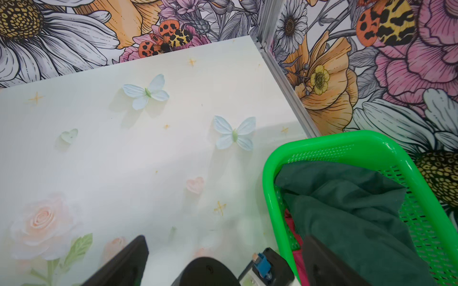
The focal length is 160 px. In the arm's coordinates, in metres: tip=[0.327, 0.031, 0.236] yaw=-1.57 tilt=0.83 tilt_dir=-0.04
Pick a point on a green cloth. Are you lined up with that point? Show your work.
Green cloth: pixel (344, 201)
Going straight down, the gripper lands at: (219, 222)
Offset right in the image ≈ 0.193 m
Offset up in the image ≈ 0.033 m
Image right, in the arm's axes = (cos(yaw), sin(yaw)) = (cos(-1.57), sin(-1.57)) = (0.001, -1.000)
Image up, in the arm's axes = (-sin(yaw), cos(yaw)) = (1.000, 0.001)
Move = offset right × image right + offset up × image up = 0.193 × (0.001, -1.000) + 0.033 × (1.000, 0.001) = (0.033, -0.193) m
New position = tip + move = (0.327, 0.031) + (0.033, -0.193) = (0.360, -0.162) m
Length of the move = √(0.033² + (-0.193)²) = 0.196 m
Lined up (within 0.02 m)? 0.196 ≥ 0.02, so no
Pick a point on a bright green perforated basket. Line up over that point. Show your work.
Bright green perforated basket: pixel (365, 149)
Going straight down, the gripper lands at: (219, 222)
Offset right in the image ≈ 0.269 m
Offset up in the image ≈ 0.122 m
Image right, in the arm's axes = (cos(yaw), sin(yaw)) = (cos(-1.57), sin(-1.57)) = (0.001, -1.000)
Image up, in the arm's axes = (-sin(yaw), cos(yaw)) = (1.000, 0.001)
Move = offset right × image right + offset up × image up = 0.269 × (0.001, -1.000) + 0.122 × (1.000, 0.001) = (0.122, -0.269) m
New position = tip + move = (0.327, 0.031) + (0.122, -0.269) = (0.449, -0.238) m
Length of the move = √(0.122² + (-0.269)²) = 0.295 m
Lined up already (within 0.02 m)? 0.295 ≥ 0.02, so no
